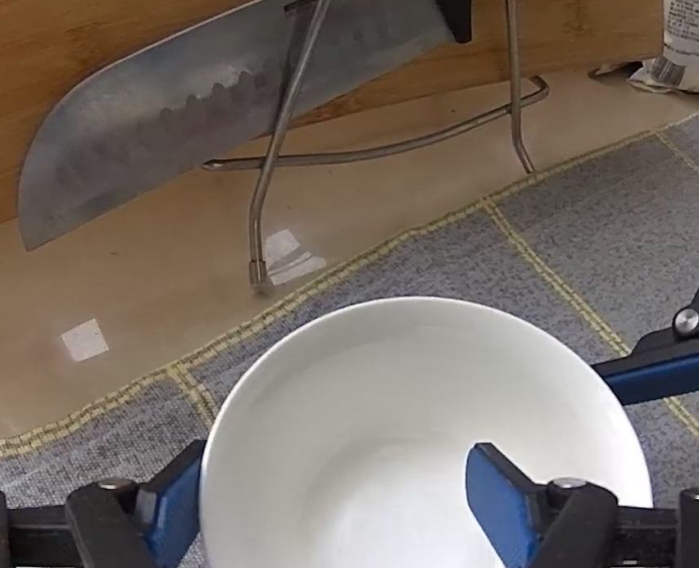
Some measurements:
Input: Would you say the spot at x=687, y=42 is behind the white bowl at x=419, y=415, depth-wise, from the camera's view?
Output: Yes.
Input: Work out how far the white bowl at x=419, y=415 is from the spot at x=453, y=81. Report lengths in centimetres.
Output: Close to 14.6 centimetres.
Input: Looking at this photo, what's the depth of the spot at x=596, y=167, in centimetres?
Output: Maybe 30.5 centimetres.
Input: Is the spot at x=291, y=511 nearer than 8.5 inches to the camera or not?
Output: Yes.
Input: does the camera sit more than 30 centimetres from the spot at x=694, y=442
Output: No.
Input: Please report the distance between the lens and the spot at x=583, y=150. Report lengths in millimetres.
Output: It's 315 millimetres away.
